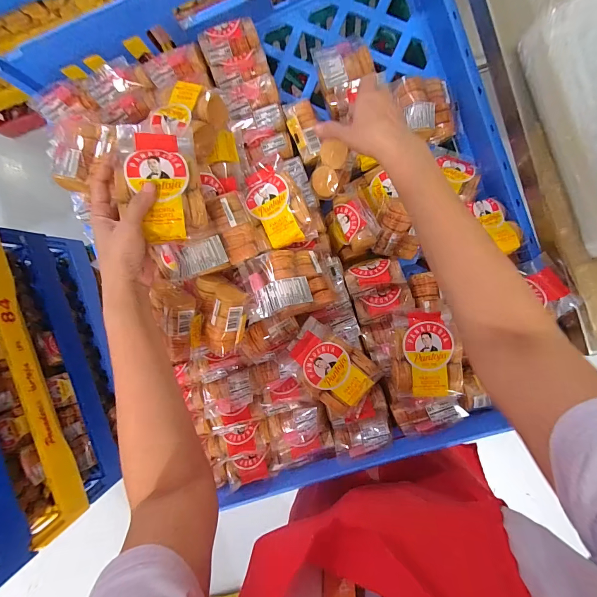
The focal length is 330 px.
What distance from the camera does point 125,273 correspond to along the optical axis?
1.096 ft

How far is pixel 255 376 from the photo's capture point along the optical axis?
0.511 meters

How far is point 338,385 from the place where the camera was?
1.458ft

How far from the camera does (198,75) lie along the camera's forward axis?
0.511 m

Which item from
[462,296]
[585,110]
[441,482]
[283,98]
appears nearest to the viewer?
[462,296]

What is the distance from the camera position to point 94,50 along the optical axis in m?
0.516

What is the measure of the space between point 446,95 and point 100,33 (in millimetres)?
535

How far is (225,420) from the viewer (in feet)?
1.666

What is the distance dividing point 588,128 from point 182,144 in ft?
1.477

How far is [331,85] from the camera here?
1.723ft

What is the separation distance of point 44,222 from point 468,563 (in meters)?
1.964

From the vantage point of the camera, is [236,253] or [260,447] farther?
[260,447]

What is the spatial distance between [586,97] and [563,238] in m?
0.154

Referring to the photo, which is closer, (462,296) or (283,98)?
(462,296)

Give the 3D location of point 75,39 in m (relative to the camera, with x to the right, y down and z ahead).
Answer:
(-0.334, -0.388, 0.495)

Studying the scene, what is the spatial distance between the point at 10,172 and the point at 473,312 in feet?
6.093

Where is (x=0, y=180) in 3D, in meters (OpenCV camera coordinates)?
(-1.258, -0.498, 1.395)

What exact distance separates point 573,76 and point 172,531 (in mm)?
613

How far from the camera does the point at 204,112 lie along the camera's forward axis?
0.419 m

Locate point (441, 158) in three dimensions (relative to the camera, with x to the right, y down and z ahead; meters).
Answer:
(0.229, -0.223, 0.527)

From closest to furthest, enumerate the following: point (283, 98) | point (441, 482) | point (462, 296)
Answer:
point (462, 296) < point (441, 482) < point (283, 98)

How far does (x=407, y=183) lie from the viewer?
1.098ft
